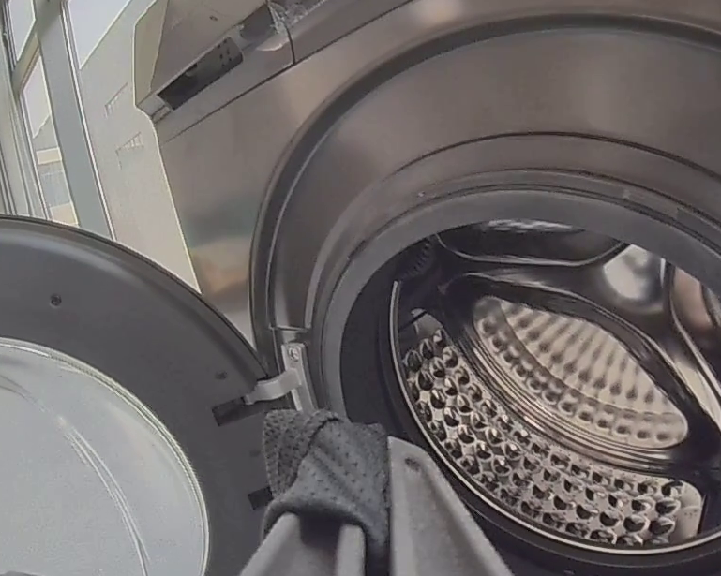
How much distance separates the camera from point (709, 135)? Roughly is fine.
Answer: 6 inches
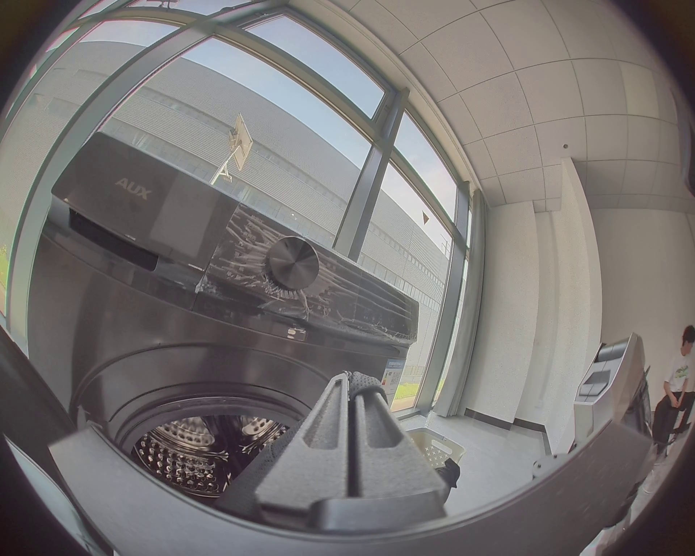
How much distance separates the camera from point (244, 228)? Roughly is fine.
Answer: 7 inches
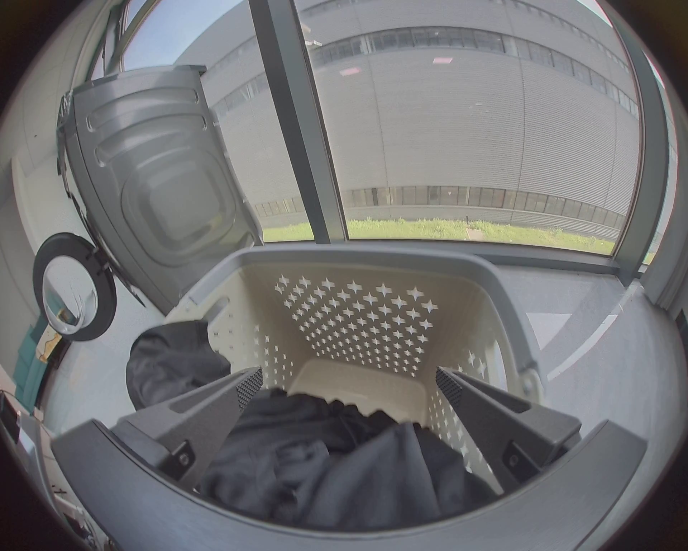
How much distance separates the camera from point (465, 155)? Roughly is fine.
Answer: 19 inches
